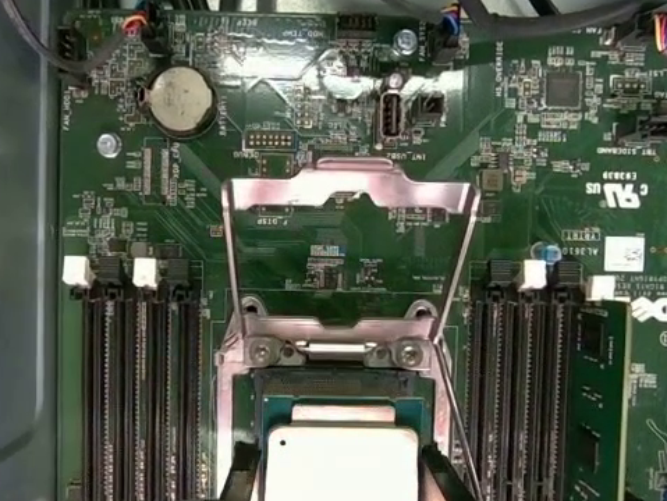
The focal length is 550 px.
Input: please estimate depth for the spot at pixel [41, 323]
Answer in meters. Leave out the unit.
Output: 0.169
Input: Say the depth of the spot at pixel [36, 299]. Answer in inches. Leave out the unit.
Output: 6.6
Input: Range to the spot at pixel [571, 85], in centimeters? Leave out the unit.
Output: 18.6
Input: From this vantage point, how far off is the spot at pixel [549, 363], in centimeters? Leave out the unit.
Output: 18.0
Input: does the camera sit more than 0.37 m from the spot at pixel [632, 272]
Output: no
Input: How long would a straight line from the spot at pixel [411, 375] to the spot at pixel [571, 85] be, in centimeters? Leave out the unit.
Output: 10.9
